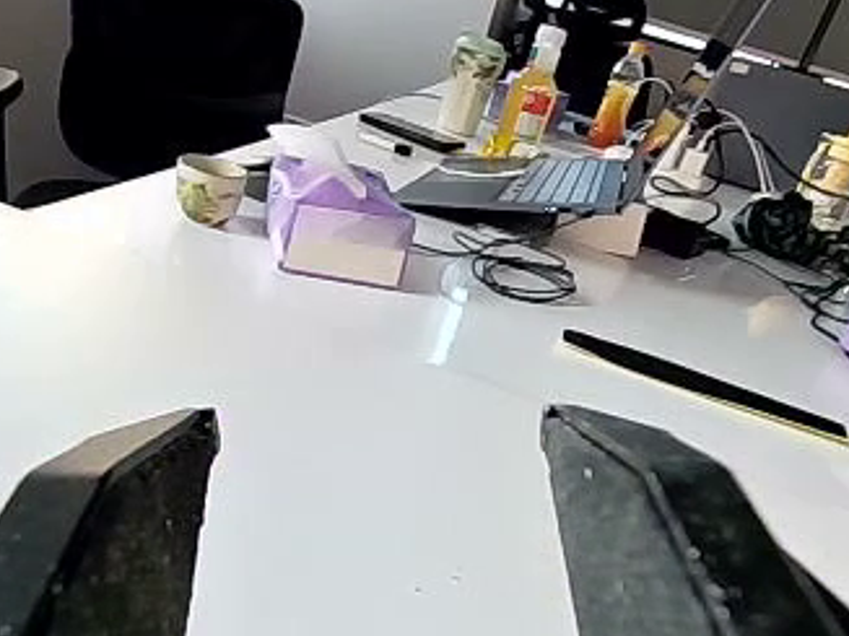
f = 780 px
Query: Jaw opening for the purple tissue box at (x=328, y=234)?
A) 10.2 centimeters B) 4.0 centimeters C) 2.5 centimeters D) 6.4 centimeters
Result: D
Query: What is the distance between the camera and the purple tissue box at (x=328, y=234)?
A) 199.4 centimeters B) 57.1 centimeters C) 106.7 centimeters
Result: B
